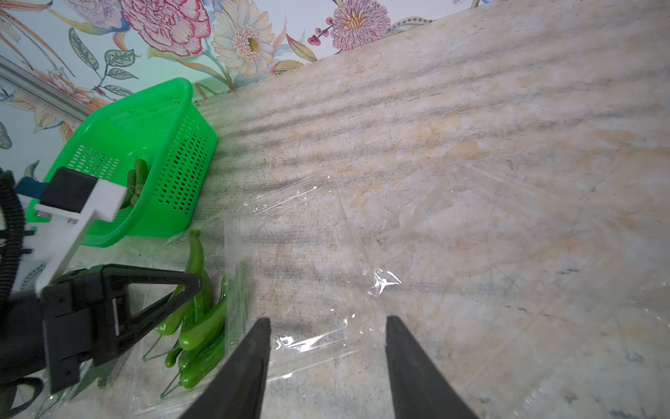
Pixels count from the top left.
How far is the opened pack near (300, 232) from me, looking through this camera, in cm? Estimated at 30.0 centimetres.
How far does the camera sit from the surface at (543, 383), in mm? Its depth is about 169 millimetres.
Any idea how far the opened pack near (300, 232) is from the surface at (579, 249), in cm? About 26.2 centimetres.
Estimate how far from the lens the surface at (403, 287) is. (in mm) Estimated at 228 millimetres.
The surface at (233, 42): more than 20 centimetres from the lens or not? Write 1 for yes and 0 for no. 1
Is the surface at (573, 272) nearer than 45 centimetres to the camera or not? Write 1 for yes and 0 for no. 1
